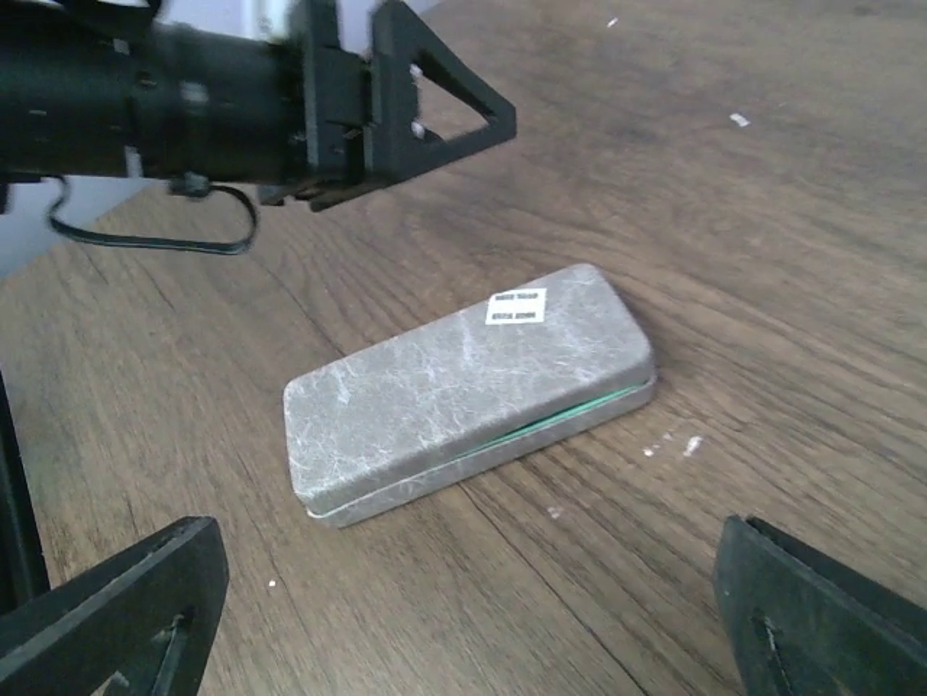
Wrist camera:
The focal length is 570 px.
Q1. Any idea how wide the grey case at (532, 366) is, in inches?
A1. roughly 3 inches

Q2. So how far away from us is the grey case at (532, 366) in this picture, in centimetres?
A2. roughly 24 centimetres

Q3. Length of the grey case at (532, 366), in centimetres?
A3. roughly 16 centimetres

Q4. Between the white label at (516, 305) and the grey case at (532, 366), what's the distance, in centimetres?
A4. roughly 4 centimetres

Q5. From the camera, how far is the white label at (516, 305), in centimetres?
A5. roughly 26 centimetres

